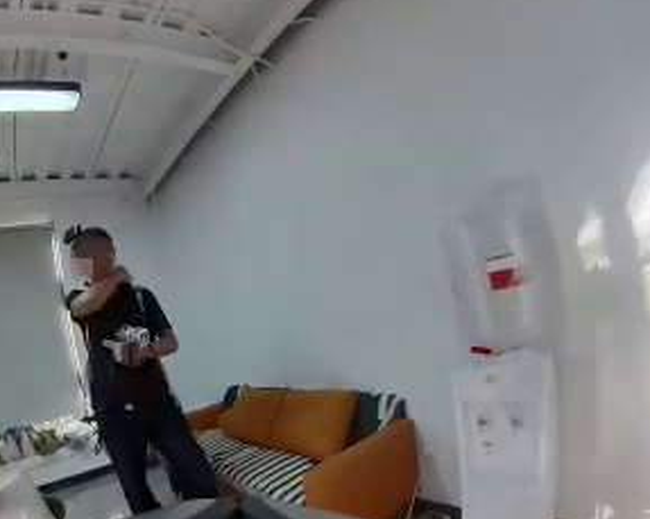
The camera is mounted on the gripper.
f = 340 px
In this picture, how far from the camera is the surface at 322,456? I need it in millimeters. 1452
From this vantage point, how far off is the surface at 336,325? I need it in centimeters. 181.5
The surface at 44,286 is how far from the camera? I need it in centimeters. 248.0
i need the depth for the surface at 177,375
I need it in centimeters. 317.2
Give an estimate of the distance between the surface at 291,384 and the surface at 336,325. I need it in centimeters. 56.0
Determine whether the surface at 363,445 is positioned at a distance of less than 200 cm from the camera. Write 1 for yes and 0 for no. 1
